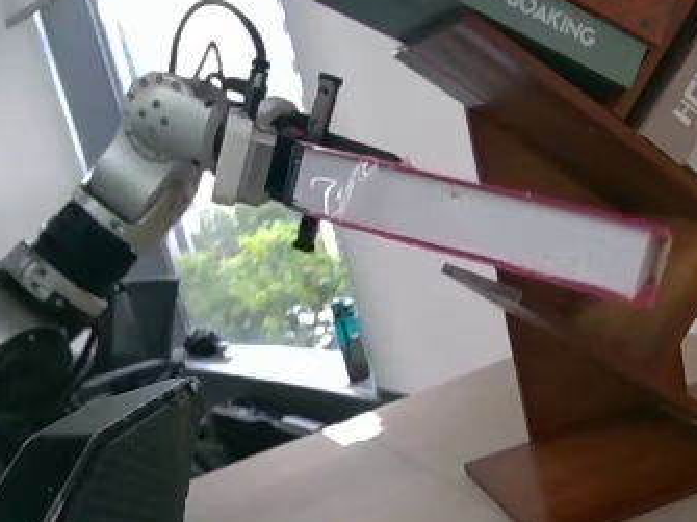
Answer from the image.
* **viewer distance to the spot at pixel column 458, row 406:** 0.828 meters.
* **viewer distance to the spot at pixel column 629, row 5:** 0.482 meters.
* **viewer distance to the slanted shelf boards located at column 648, row 381:** 0.529 meters.
* **viewer distance to the spot at pixel column 94, row 464:** 0.073 meters.
* **viewer distance to the book located at column 485, row 225:** 0.469 meters.
* **viewer distance to the spot at pixel column 59, row 487:** 0.069 meters.
* **the spot at pixel column 460, row 190 distance from viewpoint:** 0.476 meters.
